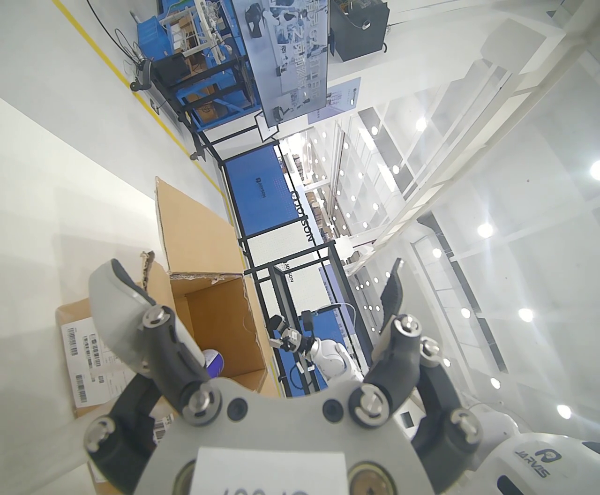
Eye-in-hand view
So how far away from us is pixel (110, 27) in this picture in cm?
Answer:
175
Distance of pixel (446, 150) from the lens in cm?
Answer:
423
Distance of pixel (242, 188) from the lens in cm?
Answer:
377
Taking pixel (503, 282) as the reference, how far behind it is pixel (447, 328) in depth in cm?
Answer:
74
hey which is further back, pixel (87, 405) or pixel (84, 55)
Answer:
pixel (84, 55)
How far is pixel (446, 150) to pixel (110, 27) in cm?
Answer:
530
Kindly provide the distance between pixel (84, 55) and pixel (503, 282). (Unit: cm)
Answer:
660
